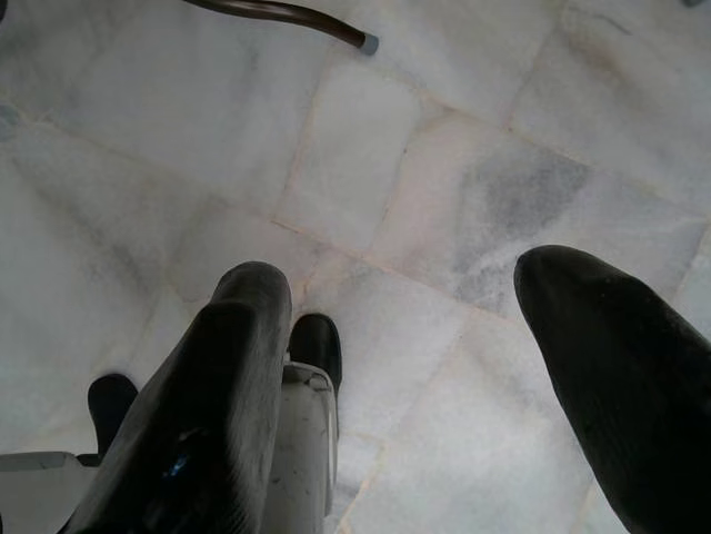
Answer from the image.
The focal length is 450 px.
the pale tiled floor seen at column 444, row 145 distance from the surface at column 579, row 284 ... 58.7 centimeters
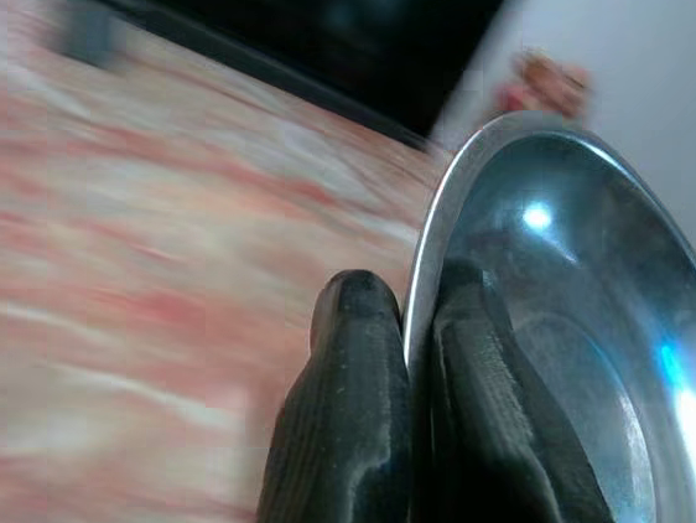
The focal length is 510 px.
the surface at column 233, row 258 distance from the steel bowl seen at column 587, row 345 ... 24.5 centimeters
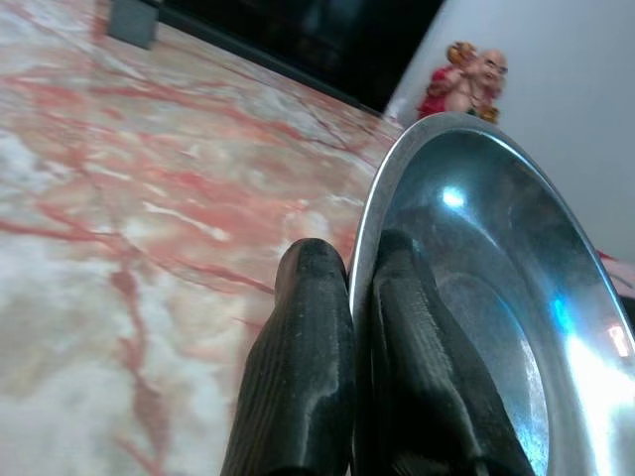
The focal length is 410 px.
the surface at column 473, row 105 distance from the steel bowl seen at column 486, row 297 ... 110.7 centimeters
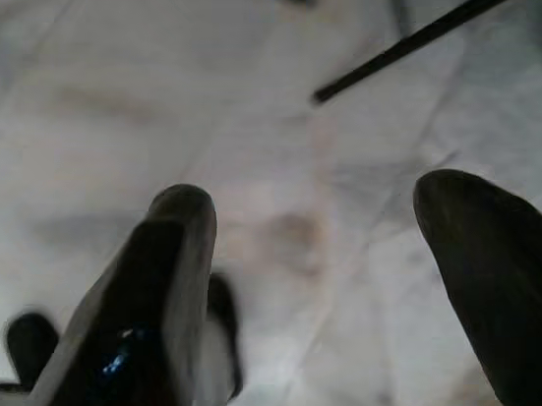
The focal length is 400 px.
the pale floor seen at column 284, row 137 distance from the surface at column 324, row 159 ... 7.4 centimeters
